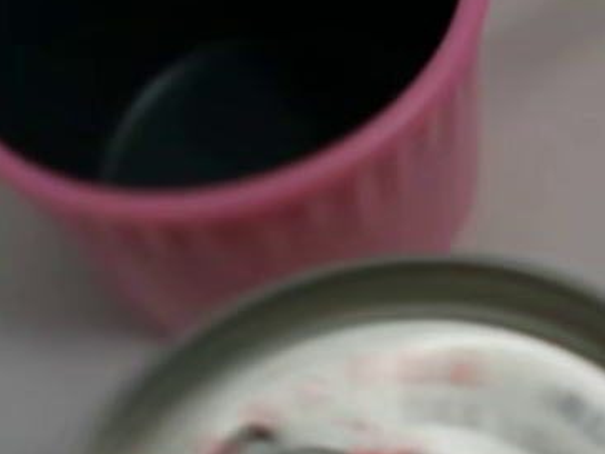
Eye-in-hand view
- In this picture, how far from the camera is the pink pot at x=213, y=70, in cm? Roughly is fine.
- 24 centimeters.
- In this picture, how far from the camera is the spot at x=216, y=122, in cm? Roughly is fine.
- 23 centimeters.
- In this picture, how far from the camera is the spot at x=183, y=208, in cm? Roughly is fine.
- 16 centimeters.
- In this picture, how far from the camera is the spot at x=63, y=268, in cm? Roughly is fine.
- 23 centimeters.
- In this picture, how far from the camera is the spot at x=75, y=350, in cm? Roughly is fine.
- 22 centimeters.
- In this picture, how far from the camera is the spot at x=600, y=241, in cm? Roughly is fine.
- 21 centimeters.
